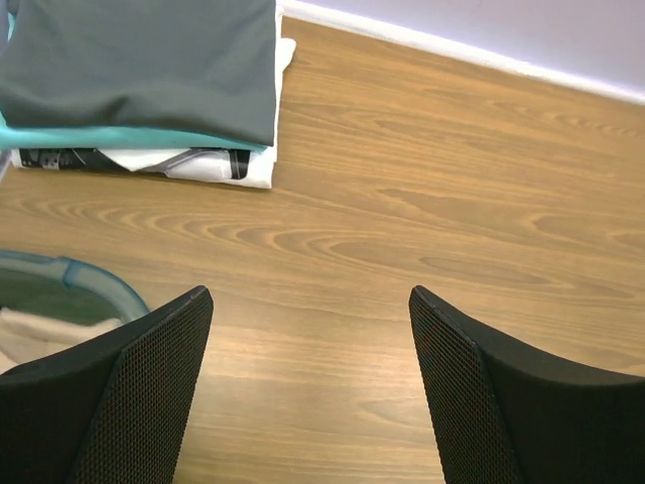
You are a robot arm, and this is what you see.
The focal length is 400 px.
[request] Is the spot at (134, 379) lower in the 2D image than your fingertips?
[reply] Yes.
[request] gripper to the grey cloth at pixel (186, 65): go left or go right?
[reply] left
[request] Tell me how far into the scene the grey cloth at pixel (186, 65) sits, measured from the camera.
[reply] Its depth is about 34.2 centimeters.
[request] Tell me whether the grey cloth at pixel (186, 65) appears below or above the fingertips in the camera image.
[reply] In the camera image, the grey cloth at pixel (186, 65) is above the fingertips.
